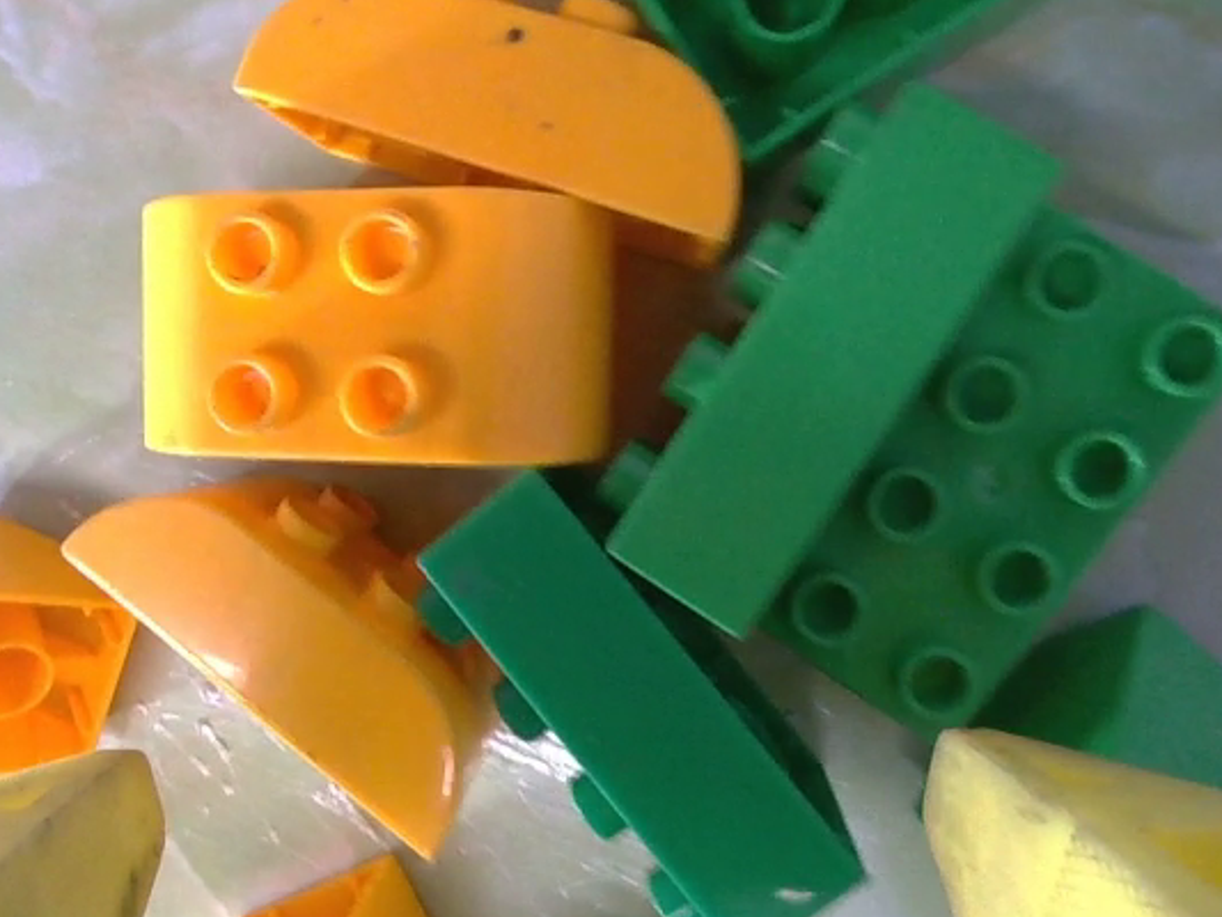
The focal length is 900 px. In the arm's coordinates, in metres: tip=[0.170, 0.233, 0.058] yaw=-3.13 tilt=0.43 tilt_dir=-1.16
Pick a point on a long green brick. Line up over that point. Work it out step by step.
Long green brick: at (645, 720)
Going straight down, the gripper lands at: (563, 730)
Error right in the picture ≈ 0.010 m
Error up in the picture ≈ 0.001 m
Picture right, in the arm's axes = (cos(yaw), sin(yaw)) = (cos(-3.13), sin(-3.13)) = (-1.000, -0.012)
Picture up, in the arm's axes = (-sin(yaw), cos(yaw)) = (0.012, -1.000)
Move = error right · picture right + error up · picture up = 0.010 · (-1.000, -0.012) + 0.001 · (0.012, -1.000) = (-0.010, -0.001) m
Target = tip + move = (0.170, 0.233) + (-0.010, -0.001) = (0.160, 0.232) m
Length of the move = √((-0.010)² + (-0.001)²) = 0.010 m
Lined up before moving (within 0.02 m)? 0.010 < 0.02, so yes
